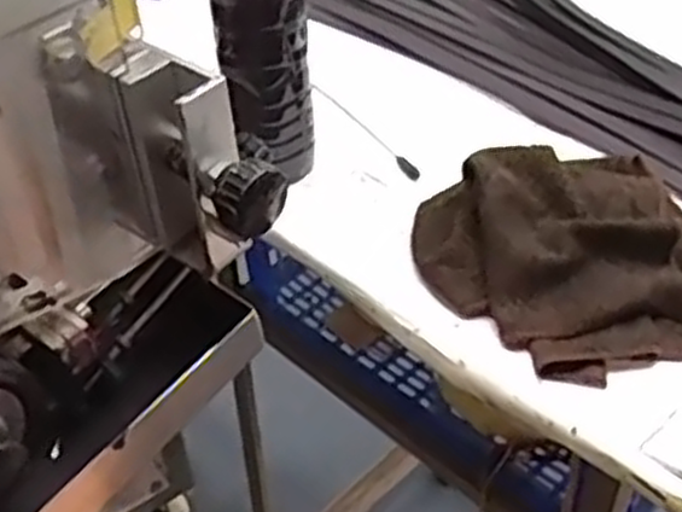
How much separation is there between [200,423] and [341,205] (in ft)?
3.354

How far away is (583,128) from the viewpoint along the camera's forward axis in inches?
26.71

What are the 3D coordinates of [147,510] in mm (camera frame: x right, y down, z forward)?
(-322, 425, 1562)

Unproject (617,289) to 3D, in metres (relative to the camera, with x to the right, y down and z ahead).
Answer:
(0.162, 0.019, 0.538)

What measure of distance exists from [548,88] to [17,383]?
1.665 feet

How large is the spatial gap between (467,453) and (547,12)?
0.406 metres

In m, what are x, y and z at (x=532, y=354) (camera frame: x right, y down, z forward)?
(0.110, 0.056, 0.526)

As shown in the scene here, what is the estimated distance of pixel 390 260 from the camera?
592 mm

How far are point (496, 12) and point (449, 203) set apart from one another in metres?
0.282

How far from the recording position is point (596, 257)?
56.5 cm

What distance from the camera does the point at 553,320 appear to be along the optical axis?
0.536m

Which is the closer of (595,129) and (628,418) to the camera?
(628,418)

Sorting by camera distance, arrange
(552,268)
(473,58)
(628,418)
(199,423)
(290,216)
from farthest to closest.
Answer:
(199,423)
(473,58)
(290,216)
(552,268)
(628,418)

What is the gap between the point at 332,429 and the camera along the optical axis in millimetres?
1600

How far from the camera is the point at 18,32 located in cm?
32.1

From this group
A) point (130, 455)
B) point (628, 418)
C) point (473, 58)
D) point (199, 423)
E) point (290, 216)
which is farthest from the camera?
point (199, 423)

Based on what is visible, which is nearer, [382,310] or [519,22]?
[382,310]

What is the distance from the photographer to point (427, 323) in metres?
0.555

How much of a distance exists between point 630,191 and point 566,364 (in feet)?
0.468

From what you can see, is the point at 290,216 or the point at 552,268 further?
the point at 290,216

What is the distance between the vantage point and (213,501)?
5.277 ft

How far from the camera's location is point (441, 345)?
0.544 meters

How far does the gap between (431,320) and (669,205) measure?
7.26 inches
